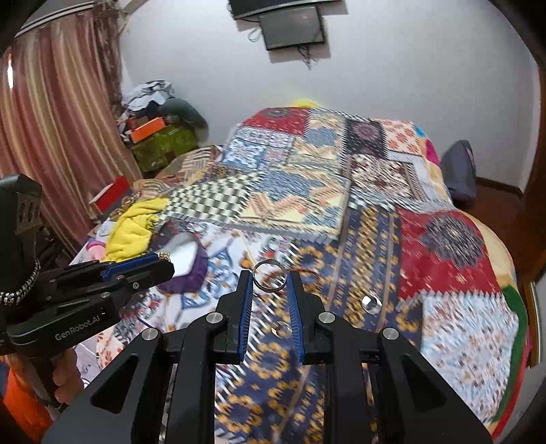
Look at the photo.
I need the actual distance from the point at 313,101 to the point at 98,155, not the on-screen one. I need it in meters. -> The distance separating the point at 313,101 and the point at 98,155 is roughly 1.764 m.
Please report the distance between the lens and the point at 313,101. I need it in meters. -> In camera coordinates, the point at 313,101 has a depth of 1.247 m.
The point at 212,254 to the point at 292,342, how far in meters? -> The distance from the point at 212,254 to the point at 292,342 is 0.179 m.
What's the camera's distance to the point at 123,254 in meters? -> The z-distance from the camera to the point at 123,254 is 0.459 m.
0.32 m: is the point at 292,342 farther than that from the camera? Write 1 for yes and 0 for no. -> 0
quick check: the point at 353,245 or the point at 212,254 closer to cam? -> Comparing how far the point at 353,245 and the point at 212,254 are from the camera, the nearer is the point at 353,245.
What's the z-distance of the point at 134,80 from the camera in meters? -> The camera sees the point at 134,80 at a depth of 1.424 m.
Work out how far the point at 98,155 is from the camera's viewpoint. I need it in meters. -> The camera sees the point at 98,155 at a depth of 1.288 m.
